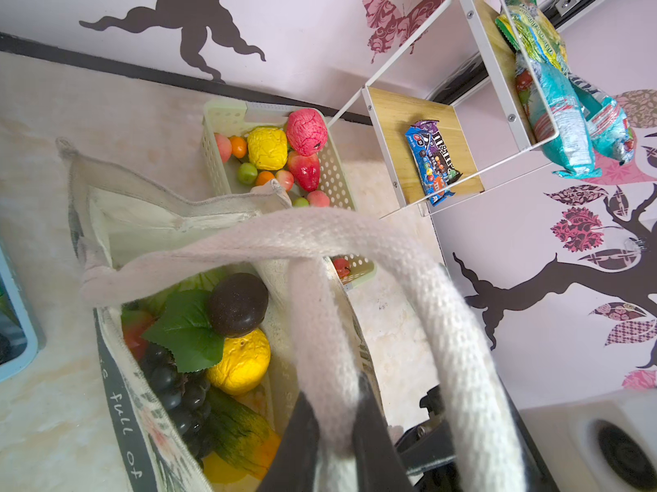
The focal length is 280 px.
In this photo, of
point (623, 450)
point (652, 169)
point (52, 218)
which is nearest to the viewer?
point (623, 450)

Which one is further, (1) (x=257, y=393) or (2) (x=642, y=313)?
(2) (x=642, y=313)

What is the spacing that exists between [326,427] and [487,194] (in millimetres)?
753

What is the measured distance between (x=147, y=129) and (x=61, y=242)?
0.584 feet

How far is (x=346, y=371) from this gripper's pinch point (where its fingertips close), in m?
0.026

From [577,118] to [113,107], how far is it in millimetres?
575

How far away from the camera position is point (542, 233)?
1.994 ft

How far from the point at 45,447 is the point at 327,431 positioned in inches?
14.46

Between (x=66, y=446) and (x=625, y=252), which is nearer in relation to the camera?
(x=66, y=446)

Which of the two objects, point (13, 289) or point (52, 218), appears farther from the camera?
point (52, 218)

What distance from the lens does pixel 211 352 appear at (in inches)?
10.49

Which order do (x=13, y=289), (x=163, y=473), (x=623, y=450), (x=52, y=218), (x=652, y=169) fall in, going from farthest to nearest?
(x=652, y=169), (x=52, y=218), (x=13, y=289), (x=163, y=473), (x=623, y=450)

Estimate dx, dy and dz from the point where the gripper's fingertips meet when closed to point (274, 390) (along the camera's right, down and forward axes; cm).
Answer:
(-6.5, 11.6, 24.5)

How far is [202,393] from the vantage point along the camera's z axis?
261 mm

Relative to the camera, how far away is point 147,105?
0.400 meters

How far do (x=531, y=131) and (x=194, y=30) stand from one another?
48.7 cm

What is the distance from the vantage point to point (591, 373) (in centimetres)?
57.6

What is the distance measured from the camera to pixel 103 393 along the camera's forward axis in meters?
0.307

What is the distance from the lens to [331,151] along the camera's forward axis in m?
0.485

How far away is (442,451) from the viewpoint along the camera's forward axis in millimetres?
140

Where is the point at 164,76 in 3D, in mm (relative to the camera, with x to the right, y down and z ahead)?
(-265, -258, 439)

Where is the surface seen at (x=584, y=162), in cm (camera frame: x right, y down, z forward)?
(27.5, -8.4, 28.8)

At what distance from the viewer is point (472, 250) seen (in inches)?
28.90

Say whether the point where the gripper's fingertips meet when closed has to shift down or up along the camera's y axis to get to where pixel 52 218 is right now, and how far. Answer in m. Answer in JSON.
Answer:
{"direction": "up", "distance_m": 0.077}

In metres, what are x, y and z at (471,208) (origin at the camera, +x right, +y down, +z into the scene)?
(0.380, -0.093, 0.720)

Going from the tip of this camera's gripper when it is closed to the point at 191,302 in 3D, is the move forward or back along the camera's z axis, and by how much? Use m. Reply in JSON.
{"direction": "forward", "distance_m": 0.178}

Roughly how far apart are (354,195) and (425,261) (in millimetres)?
537
